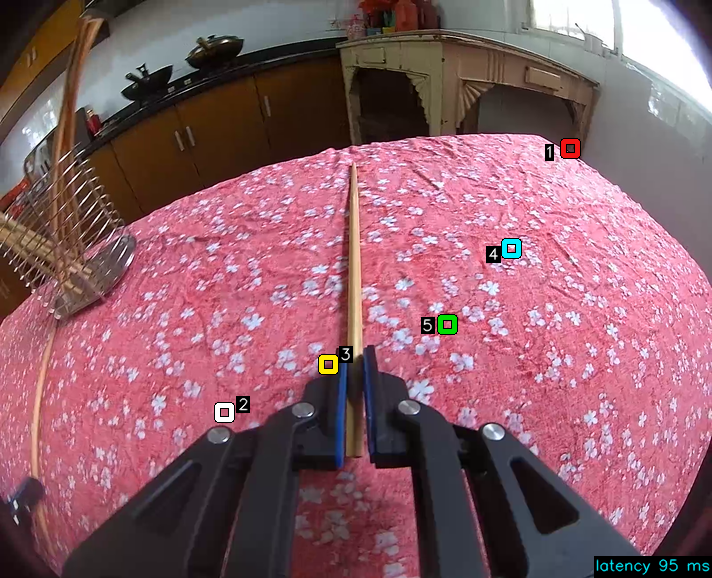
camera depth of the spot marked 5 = 5.4 in.
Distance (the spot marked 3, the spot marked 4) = 5.8 in.
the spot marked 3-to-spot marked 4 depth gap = 1.7 in.
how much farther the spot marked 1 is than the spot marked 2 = 23.6 in.
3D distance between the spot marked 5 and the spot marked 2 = 4.8 in.
